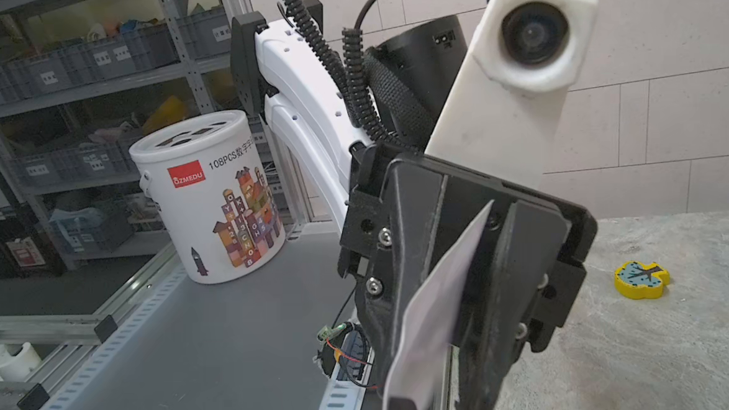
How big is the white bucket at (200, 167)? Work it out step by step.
Real span ≈ 26.4 cm
Edges: (183, 121), (235, 278)
Span in the image = √((235 - 183)² + (278 - 121)²) = 165 px
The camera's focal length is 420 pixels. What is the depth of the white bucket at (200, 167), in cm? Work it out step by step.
Depth = focal length · real span / span in the image = 420 · 26.4 / 165 = 67.2 cm
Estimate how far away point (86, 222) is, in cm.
243.4
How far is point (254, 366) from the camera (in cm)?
51.8
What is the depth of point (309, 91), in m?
0.34
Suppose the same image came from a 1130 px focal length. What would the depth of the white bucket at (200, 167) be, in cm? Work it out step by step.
Depth = focal length · real span / span in the image = 1130 · 26.4 / 165 = 180.8 cm
